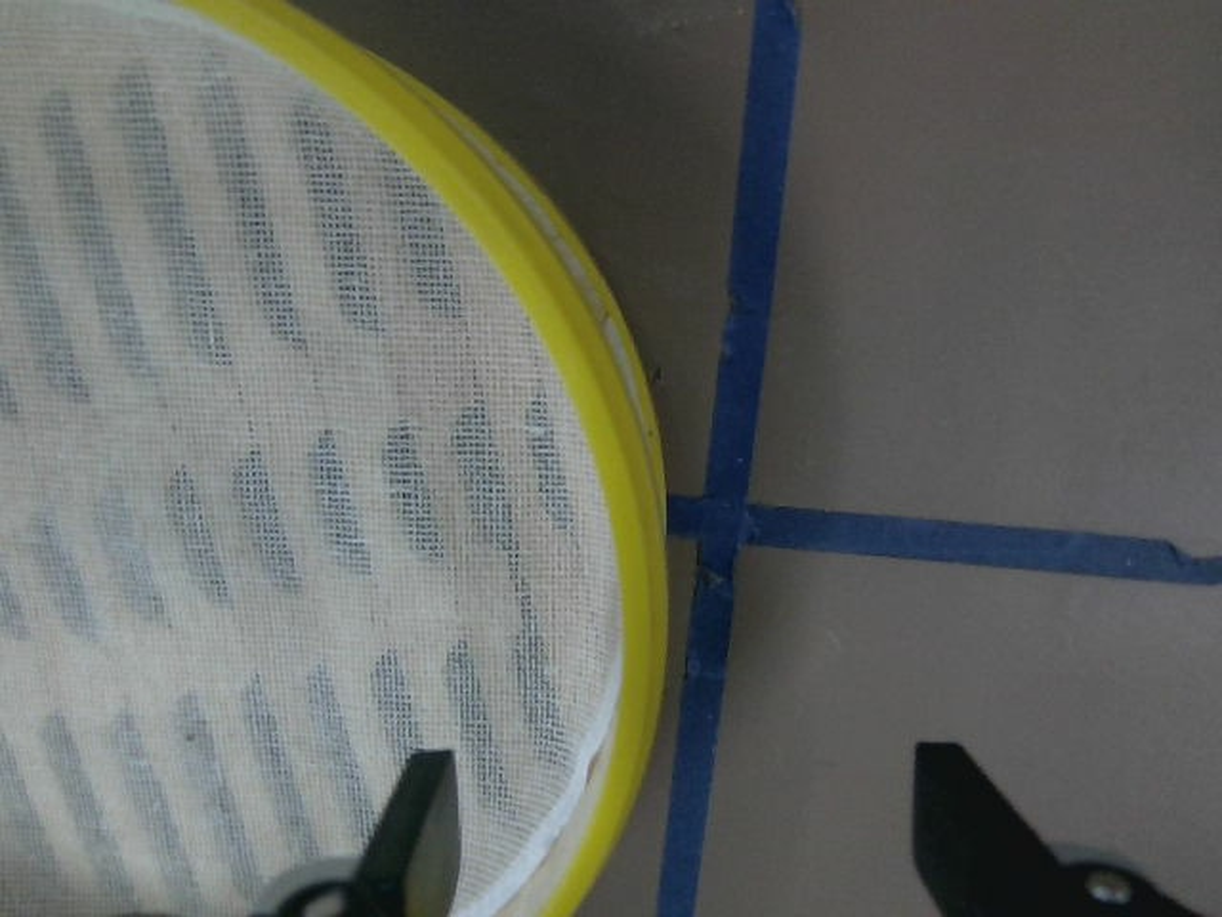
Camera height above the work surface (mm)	195
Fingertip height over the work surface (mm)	55
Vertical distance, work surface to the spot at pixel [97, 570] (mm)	22
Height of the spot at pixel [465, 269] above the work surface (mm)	26
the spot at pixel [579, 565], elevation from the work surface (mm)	26
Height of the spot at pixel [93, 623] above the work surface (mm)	22
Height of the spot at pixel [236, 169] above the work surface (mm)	23
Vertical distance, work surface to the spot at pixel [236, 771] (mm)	23
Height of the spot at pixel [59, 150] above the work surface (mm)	23
